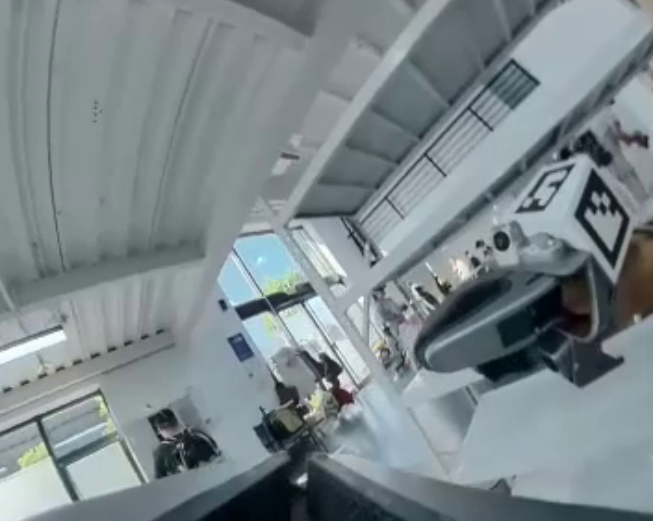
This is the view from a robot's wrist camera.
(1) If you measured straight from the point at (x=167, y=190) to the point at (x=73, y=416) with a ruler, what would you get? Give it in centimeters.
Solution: 318.8 cm
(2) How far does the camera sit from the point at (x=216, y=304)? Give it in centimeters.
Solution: 428.6 cm
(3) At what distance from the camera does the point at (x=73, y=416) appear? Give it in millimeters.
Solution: 2309 mm
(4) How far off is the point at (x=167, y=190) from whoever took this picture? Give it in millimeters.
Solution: 1847 mm
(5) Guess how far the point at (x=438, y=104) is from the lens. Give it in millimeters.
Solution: 1141 mm
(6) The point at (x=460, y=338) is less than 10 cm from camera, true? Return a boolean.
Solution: false
